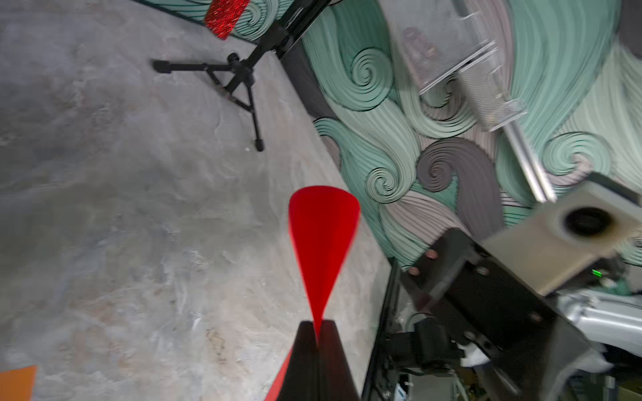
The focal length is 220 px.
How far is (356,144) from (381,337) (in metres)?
0.50

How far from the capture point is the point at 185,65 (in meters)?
0.35

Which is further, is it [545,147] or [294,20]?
[294,20]

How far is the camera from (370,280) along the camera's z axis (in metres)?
0.59

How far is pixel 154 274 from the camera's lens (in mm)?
235

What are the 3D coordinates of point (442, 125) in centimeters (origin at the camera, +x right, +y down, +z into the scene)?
(33.6, -19.9, 60.1)

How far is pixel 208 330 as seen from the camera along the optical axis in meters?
0.25

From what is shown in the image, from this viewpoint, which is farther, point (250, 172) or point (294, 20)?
point (294, 20)

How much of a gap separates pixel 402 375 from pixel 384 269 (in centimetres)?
24.4

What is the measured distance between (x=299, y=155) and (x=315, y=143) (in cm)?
11.4

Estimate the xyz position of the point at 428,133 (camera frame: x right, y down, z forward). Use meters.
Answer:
(0.309, -0.184, 0.621)

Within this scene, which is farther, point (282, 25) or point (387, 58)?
point (387, 58)

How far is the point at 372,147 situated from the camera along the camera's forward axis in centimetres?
69.3

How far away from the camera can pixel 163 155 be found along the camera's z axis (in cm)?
29.0

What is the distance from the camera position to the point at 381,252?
0.71 m

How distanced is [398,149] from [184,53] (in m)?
0.55

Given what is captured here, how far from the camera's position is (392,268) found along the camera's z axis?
2.372 ft
